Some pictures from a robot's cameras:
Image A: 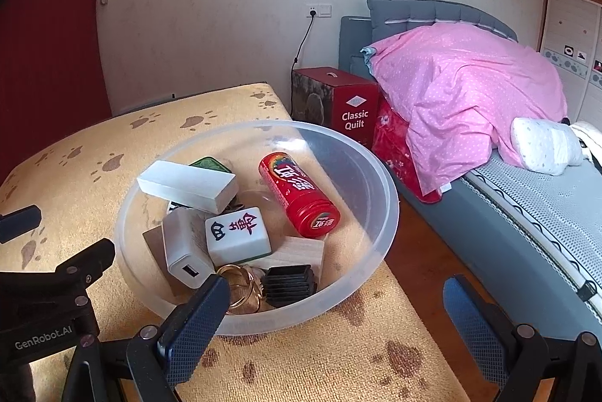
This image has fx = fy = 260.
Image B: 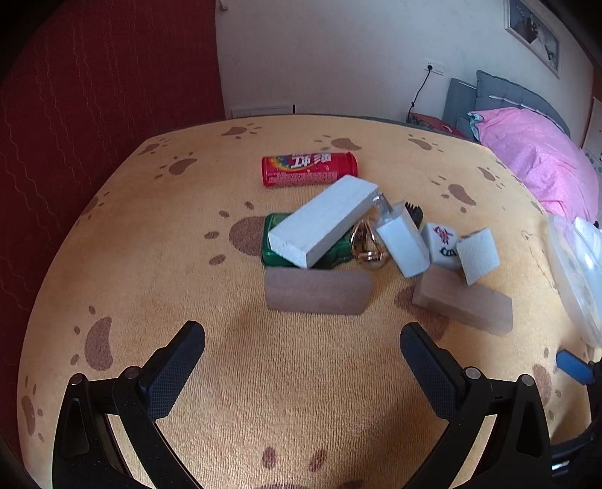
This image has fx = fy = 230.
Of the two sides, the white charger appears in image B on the right.
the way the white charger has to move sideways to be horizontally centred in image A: right.
